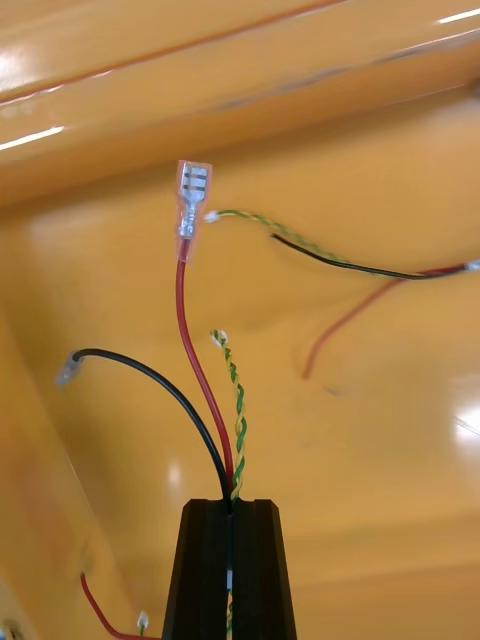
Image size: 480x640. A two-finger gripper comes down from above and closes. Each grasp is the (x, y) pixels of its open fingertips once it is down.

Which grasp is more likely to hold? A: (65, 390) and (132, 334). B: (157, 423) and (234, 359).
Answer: B

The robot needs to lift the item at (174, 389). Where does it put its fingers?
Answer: [[136, 388], [241, 417]]

